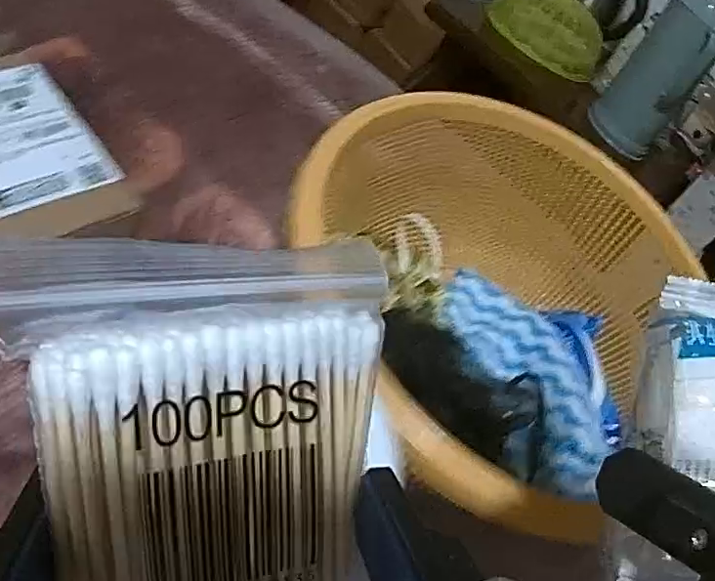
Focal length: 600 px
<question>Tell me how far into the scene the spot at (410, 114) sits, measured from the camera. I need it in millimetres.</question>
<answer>~361 millimetres</answer>
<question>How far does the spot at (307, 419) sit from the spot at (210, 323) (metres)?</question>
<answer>~0.026 metres</answer>
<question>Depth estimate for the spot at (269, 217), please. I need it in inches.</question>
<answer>~16.0 inches</answer>
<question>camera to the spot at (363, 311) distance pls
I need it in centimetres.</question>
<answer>~12.6 centimetres</answer>
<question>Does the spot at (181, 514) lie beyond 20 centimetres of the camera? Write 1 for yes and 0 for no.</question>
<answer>0</answer>
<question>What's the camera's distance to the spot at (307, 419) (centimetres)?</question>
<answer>~11.0 centimetres</answer>
